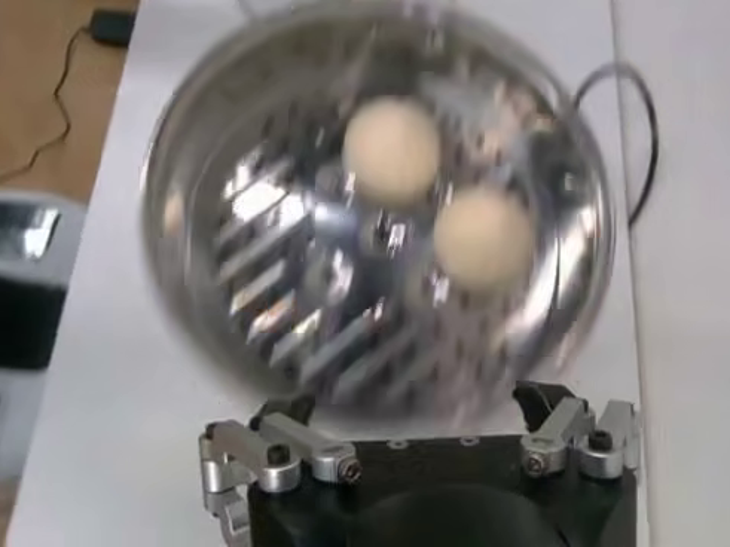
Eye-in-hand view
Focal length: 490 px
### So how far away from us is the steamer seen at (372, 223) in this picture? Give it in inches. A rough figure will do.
Its depth is about 15 in.

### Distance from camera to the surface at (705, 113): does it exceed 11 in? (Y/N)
Y.

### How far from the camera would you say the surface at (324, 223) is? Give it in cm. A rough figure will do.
Around 37 cm.

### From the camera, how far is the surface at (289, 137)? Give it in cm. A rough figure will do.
It's 39 cm away.

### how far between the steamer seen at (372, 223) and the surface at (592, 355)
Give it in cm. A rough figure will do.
Estimated: 31 cm.

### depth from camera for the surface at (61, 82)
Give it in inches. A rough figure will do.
I'd say 54 in.

